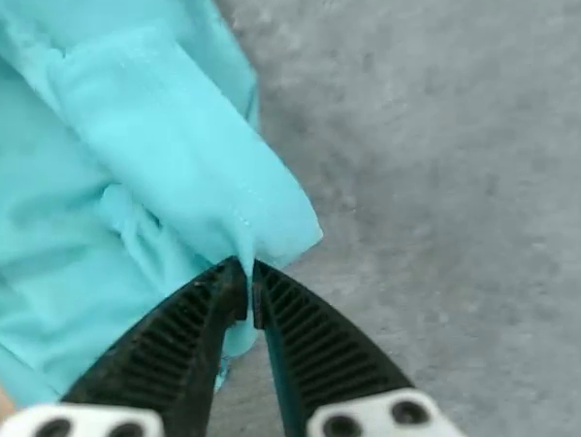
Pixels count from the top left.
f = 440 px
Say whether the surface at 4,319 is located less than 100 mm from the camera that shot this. No.
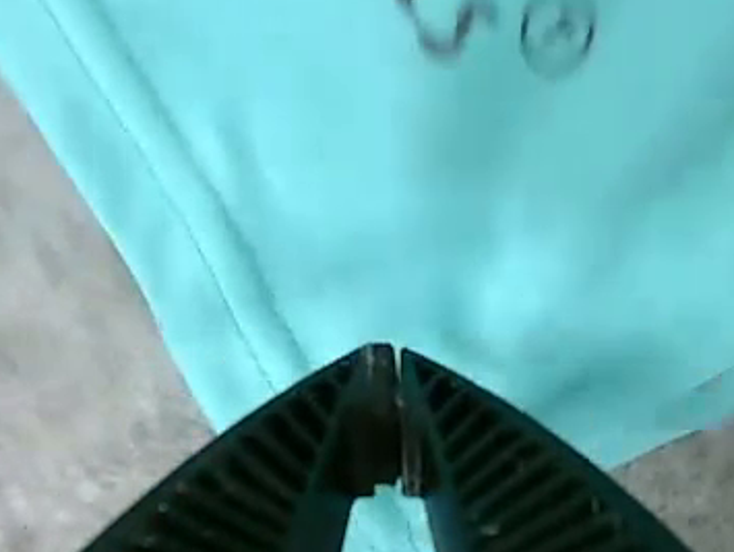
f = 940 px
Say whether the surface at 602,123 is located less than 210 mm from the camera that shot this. Yes.
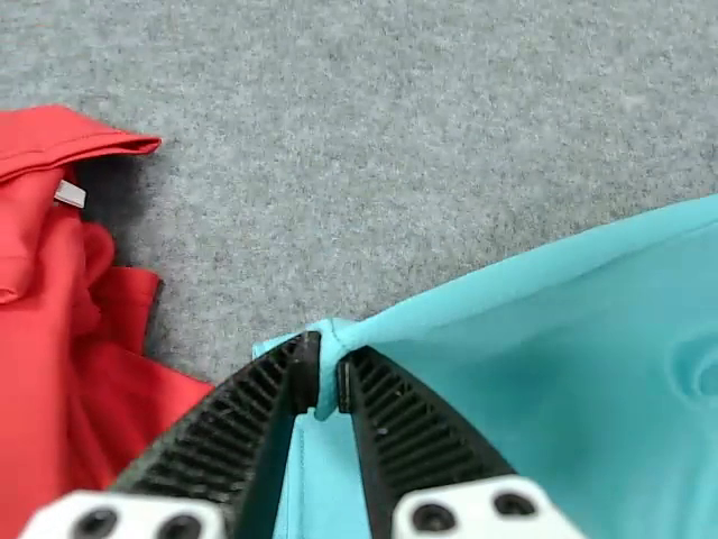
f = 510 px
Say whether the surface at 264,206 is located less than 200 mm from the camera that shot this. No.
